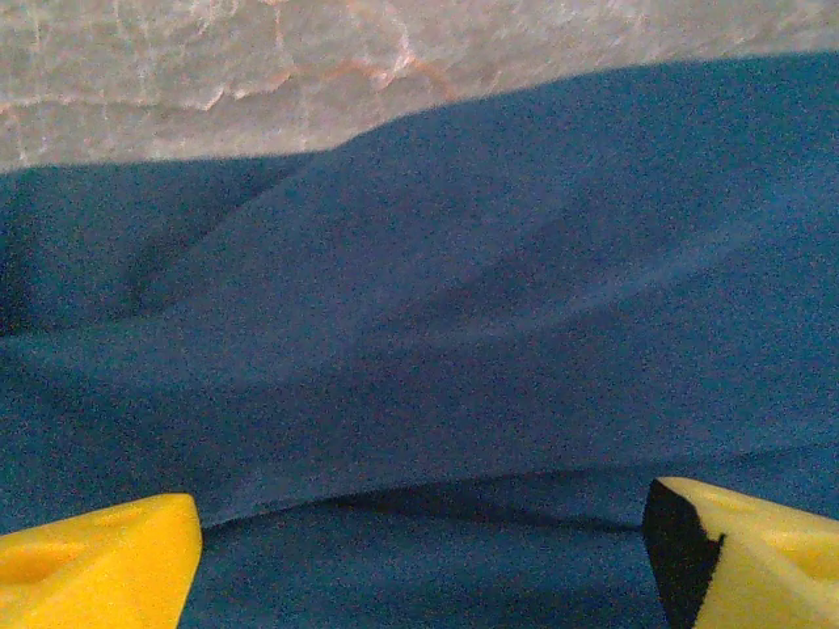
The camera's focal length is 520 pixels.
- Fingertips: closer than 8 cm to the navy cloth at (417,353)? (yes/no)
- yes
